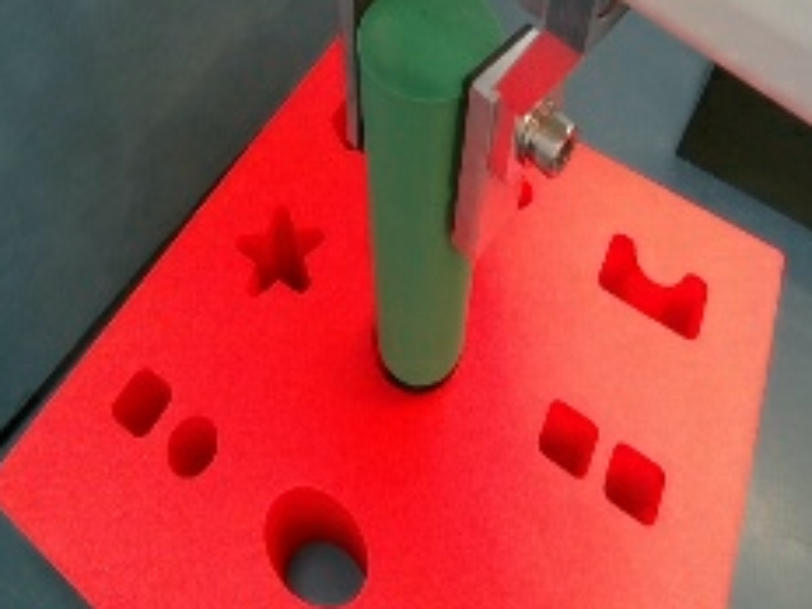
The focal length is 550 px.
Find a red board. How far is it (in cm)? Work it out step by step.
Position in the image: (558, 516)
Edges: (115, 323), (730, 566)
Size in the image = √((730 - 115)² + (566 - 323)²) = 661 px
Physical size ≈ 23.2 cm
Depth = focal length · physical size / size in the image = 550 · 23.2 / 661 = 19.3 cm
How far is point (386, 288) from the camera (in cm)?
16.7
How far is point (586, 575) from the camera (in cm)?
17.7
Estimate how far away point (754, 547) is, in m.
0.230
